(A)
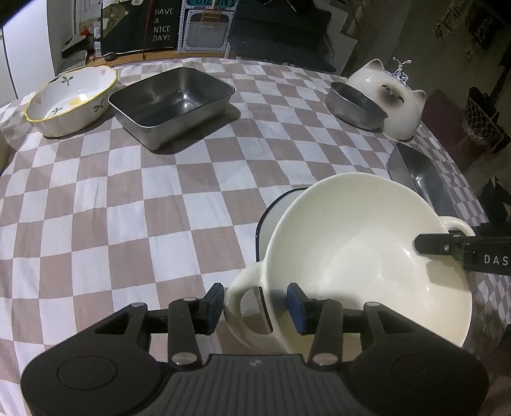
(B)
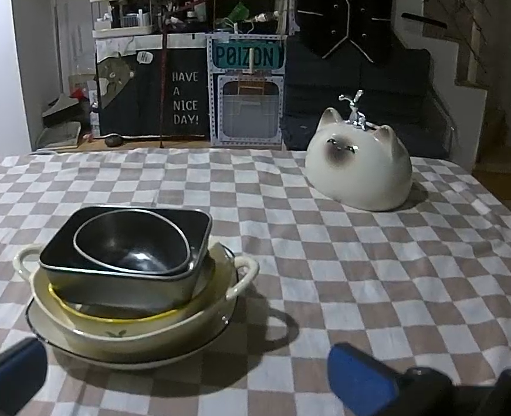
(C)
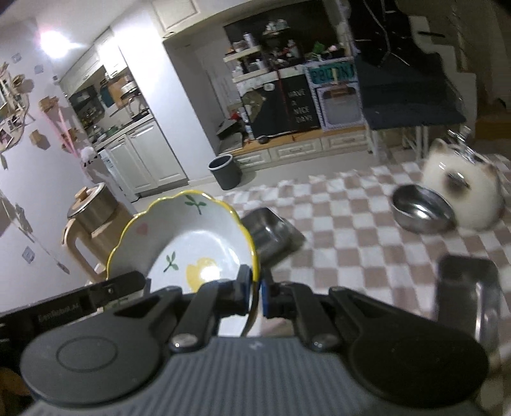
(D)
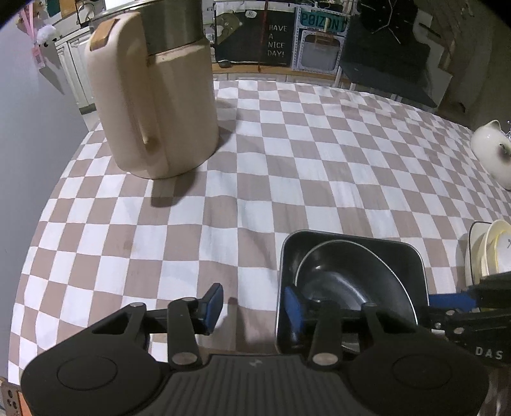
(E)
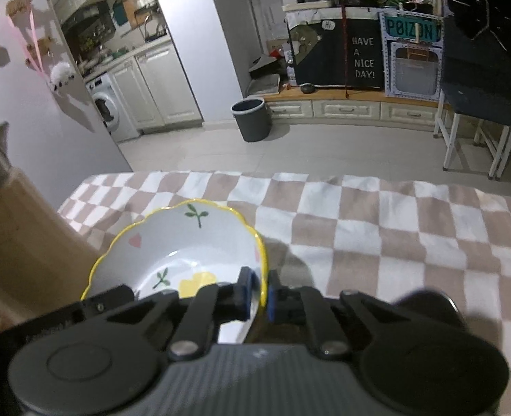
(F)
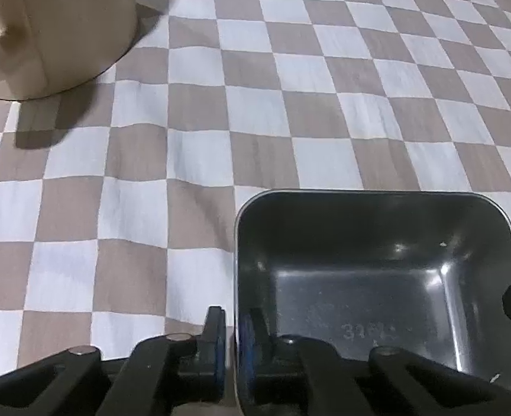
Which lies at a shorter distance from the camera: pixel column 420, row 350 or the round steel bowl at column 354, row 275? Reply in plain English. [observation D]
It's pixel column 420, row 350.
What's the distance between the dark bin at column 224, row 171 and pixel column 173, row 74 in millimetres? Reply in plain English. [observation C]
I'd say 999 mm.
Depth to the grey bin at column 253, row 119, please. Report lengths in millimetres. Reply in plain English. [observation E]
Roughly 1655 mm from the viewpoint.
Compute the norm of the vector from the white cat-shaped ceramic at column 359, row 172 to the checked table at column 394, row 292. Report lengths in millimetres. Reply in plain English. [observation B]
About 205 mm, straight-line.
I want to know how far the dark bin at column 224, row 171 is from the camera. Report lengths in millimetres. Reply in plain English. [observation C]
About 2047 mm.
